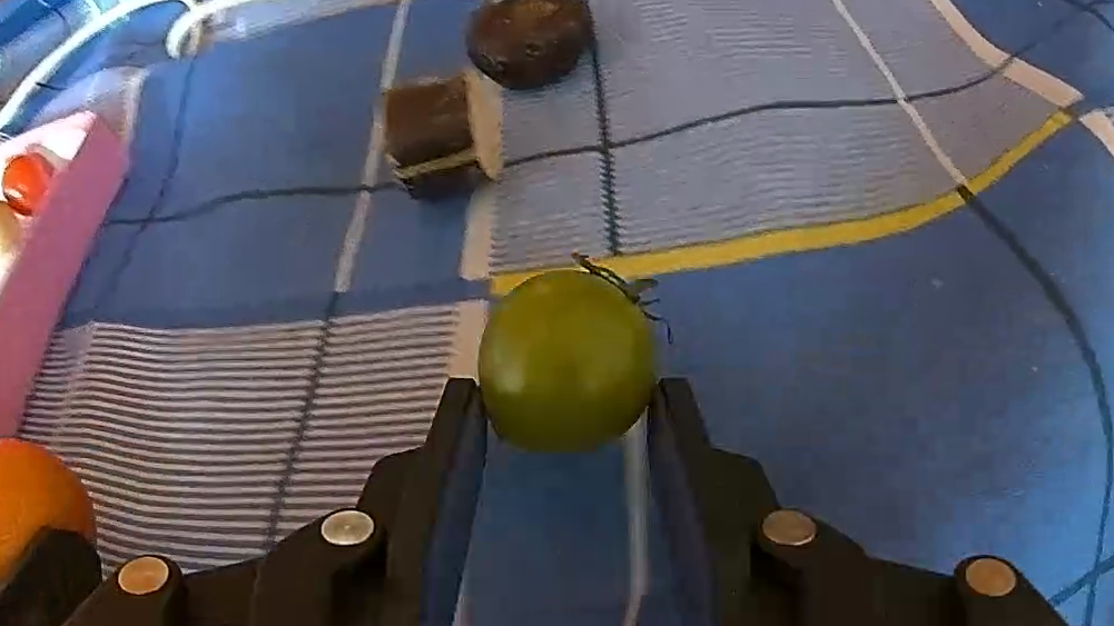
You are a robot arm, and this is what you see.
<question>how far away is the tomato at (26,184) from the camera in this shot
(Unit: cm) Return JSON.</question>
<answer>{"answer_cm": 22.9}</answer>
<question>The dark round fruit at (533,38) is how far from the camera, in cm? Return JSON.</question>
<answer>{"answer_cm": 21.9}</answer>
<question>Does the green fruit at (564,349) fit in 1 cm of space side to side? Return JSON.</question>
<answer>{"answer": false}</answer>
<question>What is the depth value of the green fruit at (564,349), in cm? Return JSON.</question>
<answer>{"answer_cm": 10.9}</answer>
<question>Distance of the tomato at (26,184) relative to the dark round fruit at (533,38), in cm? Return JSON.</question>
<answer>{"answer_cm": 22.6}</answer>
